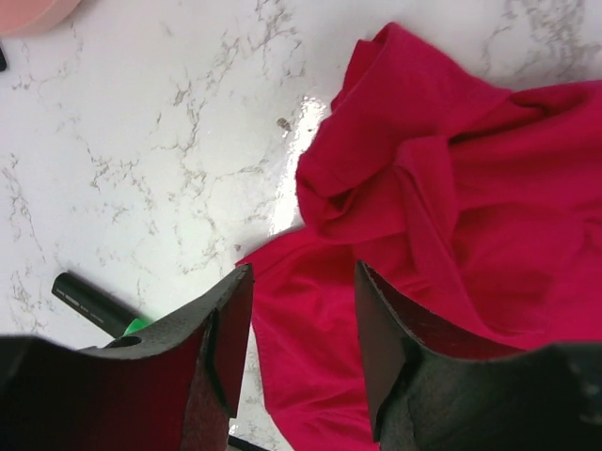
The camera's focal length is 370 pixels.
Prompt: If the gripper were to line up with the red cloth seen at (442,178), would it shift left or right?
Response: right

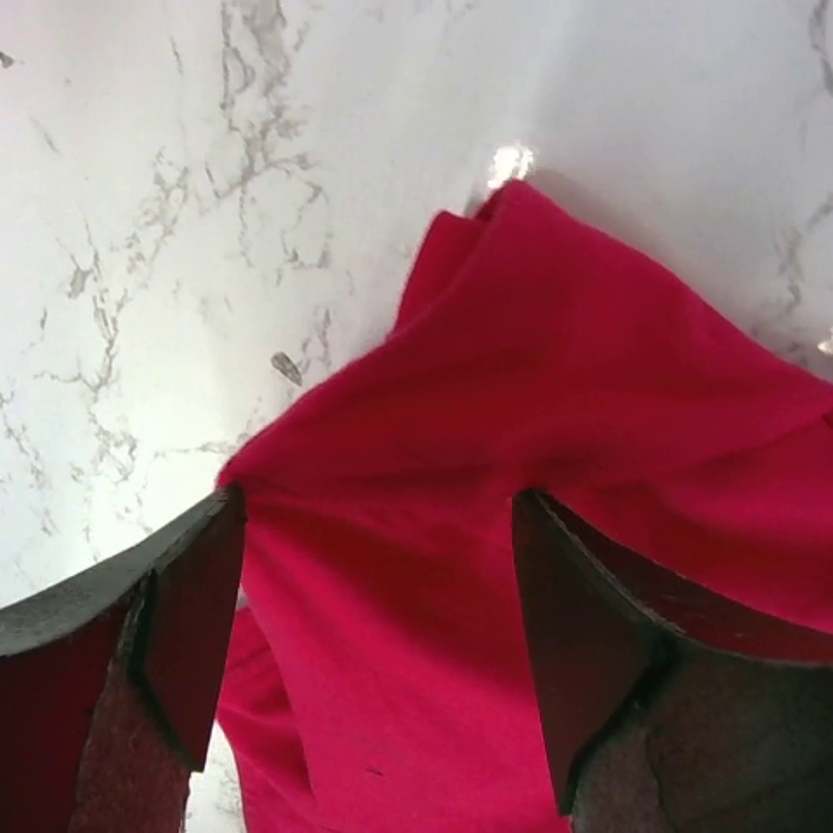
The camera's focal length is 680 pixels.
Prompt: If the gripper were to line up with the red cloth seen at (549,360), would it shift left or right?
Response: right

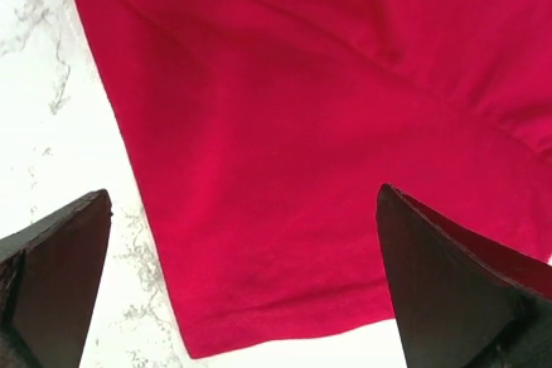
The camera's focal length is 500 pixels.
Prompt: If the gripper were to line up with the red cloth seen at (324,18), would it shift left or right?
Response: right

